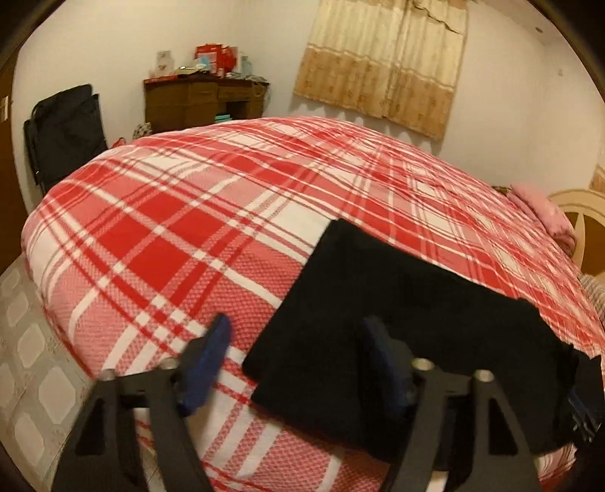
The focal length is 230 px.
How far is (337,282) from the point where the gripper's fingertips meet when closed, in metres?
0.032

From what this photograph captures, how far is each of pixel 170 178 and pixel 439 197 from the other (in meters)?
0.443

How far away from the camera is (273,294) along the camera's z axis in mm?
127

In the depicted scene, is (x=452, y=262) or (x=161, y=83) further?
(x=161, y=83)

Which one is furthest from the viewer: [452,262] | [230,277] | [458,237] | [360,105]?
[360,105]

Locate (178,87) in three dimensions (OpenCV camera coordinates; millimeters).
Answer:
(-823, -1189, 1136)

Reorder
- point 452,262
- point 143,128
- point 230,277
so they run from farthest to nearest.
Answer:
point 143,128, point 452,262, point 230,277

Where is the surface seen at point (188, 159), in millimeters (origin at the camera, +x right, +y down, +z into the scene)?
(-116, -105, 214)

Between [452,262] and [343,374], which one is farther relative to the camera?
[452,262]

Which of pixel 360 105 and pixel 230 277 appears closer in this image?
pixel 230 277

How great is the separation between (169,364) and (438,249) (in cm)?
25.8

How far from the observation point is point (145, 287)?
105 millimetres

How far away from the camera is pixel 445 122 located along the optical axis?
1.499m

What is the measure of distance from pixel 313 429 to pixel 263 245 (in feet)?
0.371

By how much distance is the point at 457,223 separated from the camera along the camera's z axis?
29.9cm

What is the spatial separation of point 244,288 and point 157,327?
0.171 ft

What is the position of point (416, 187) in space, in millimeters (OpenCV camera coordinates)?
(230, -132, 383)

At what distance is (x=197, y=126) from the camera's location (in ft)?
4.555

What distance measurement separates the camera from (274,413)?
0.262 feet

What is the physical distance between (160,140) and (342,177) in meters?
0.267

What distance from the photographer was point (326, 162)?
33.7cm

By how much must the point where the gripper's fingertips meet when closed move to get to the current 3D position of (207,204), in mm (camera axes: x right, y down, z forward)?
(-68, -75, 35)

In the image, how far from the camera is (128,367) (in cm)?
7.6

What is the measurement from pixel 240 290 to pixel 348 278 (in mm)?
64

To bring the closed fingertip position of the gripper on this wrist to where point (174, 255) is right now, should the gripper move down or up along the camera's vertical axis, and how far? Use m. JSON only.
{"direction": "up", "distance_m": 0.036}

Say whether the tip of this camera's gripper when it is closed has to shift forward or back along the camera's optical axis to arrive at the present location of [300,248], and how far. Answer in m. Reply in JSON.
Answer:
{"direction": "forward", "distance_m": 0.031}

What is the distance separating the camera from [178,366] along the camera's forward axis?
2.70 inches
